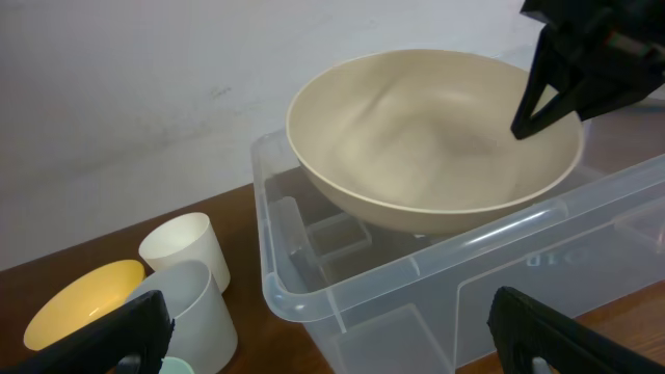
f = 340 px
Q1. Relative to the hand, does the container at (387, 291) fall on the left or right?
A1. Right.

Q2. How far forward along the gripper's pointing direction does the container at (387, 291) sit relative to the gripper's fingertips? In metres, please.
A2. About 0.050 meters.

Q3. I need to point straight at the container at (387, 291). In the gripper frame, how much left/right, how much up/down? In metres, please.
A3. Right: 0.026 meters, down: 0.041 meters.

